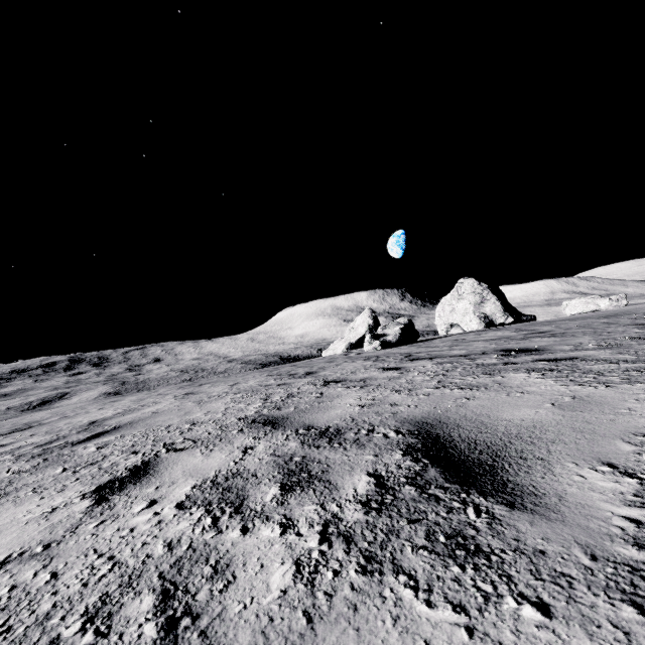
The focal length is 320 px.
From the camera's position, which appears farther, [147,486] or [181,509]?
[147,486]

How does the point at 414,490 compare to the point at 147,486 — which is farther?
the point at 147,486

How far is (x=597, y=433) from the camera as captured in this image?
57.4 inches

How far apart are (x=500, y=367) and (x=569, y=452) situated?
8.34 feet

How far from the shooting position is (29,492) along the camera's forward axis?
7.05ft

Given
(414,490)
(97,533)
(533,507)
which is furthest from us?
(97,533)

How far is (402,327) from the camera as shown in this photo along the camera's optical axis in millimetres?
14570

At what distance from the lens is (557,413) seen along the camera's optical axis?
1.80m

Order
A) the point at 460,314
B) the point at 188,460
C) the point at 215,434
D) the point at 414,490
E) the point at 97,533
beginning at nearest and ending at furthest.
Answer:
1. the point at 414,490
2. the point at 97,533
3. the point at 188,460
4. the point at 215,434
5. the point at 460,314

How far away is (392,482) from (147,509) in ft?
3.82

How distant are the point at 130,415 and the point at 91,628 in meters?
5.12

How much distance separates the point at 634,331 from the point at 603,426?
196 inches

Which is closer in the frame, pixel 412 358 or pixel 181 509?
pixel 181 509

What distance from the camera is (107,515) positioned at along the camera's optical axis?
1555 millimetres

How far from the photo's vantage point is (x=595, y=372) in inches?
105

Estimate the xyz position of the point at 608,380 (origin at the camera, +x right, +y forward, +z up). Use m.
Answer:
(2.07, 2.34, -0.42)

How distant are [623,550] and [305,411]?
2.47 metres

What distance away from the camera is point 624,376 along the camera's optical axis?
2383 mm

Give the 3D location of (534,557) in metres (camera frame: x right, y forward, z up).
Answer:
(0.54, 0.82, -0.60)

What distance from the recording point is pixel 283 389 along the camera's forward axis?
5.15 metres

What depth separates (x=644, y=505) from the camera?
948mm

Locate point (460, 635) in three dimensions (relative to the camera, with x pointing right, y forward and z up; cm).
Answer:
(28, 66, -64)

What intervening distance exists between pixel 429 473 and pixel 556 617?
0.72 m
